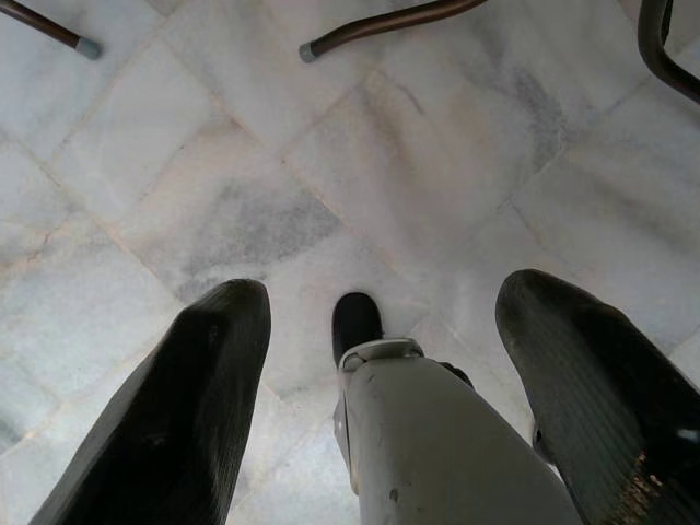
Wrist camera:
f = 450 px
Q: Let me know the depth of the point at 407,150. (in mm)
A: 661mm
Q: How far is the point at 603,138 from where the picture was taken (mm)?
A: 661mm
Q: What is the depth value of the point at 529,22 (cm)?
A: 66.7cm
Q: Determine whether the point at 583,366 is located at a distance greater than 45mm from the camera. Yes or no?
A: Yes
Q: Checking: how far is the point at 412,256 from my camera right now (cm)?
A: 65.6cm
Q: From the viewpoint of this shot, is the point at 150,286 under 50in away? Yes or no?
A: Yes
